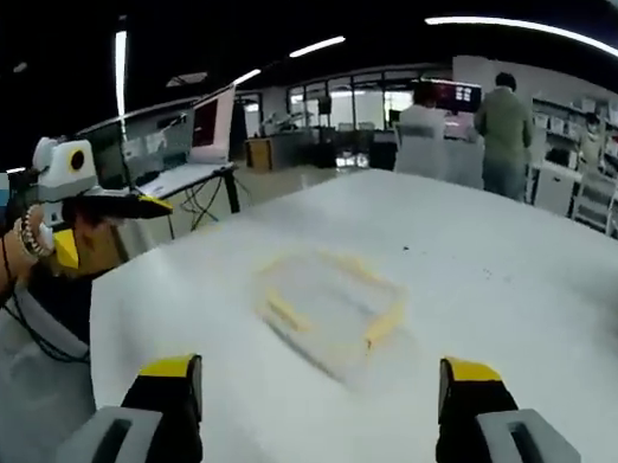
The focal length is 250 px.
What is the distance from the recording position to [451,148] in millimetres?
1139

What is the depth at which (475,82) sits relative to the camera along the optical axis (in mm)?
3742

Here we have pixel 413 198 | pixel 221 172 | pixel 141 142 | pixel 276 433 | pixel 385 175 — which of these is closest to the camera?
pixel 276 433

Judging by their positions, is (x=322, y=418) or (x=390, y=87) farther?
(x=390, y=87)

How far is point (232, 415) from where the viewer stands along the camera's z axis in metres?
0.201

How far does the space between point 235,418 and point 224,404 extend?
0.023 metres

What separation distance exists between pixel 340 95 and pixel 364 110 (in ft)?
2.281

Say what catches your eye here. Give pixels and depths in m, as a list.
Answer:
- container (329,297): 0.367 m

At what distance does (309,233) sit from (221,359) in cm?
35.5

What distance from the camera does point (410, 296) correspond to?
1.136 ft

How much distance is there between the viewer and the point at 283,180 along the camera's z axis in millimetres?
4278

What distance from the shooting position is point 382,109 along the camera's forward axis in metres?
5.227

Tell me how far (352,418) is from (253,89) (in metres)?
6.714

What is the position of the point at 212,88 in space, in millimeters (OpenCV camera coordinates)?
(-2465, -3711, 5342)

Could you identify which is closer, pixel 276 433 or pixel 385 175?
pixel 276 433

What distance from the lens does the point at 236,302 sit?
1.226 feet

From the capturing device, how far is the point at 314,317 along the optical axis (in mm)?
331

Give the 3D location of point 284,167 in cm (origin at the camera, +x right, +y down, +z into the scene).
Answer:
(-52.3, -138.4, 529.1)
